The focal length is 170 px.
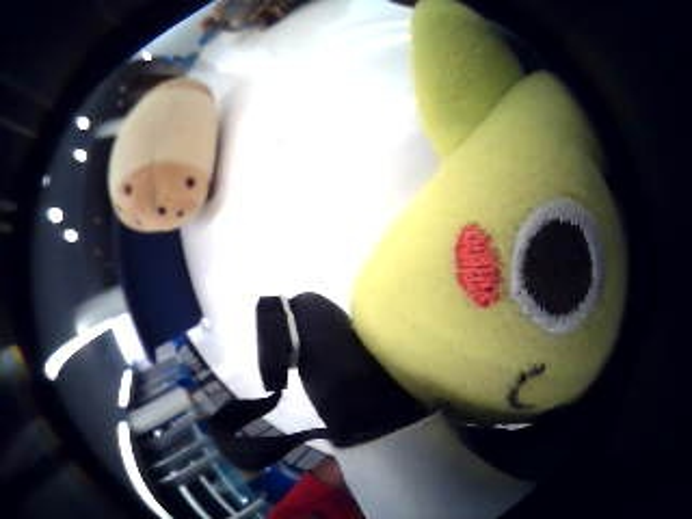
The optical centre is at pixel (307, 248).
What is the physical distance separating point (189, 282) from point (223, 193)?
0.15m

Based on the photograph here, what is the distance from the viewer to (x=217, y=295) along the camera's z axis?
0.15m

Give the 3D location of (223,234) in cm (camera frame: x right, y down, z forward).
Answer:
(-6.6, -1.1, 12.4)

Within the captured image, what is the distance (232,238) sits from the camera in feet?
0.39

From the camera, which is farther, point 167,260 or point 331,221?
point 167,260

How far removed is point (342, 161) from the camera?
0.198 ft

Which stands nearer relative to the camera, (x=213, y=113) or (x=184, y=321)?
(x=213, y=113)

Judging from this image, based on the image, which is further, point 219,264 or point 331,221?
point 219,264

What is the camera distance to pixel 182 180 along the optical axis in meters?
0.09

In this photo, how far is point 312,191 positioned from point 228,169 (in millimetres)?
78

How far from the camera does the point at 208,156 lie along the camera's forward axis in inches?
3.72

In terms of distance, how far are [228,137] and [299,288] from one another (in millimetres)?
120

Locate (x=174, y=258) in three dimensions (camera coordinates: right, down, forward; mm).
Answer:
(-180, 13, 187)

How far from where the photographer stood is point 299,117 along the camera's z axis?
0.07 meters

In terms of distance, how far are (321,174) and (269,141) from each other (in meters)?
0.04

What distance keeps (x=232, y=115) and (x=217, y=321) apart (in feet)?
0.67

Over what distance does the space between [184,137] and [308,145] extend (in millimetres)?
79

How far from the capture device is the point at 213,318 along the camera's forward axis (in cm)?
18.0

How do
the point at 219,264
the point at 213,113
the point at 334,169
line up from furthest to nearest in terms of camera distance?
the point at 219,264 > the point at 213,113 > the point at 334,169

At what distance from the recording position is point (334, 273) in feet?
0.24

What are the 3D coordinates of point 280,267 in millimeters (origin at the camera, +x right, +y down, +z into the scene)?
(-15, 10, 92)

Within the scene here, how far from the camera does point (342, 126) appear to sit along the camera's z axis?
0.186 feet

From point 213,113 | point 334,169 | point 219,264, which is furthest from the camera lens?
point 219,264
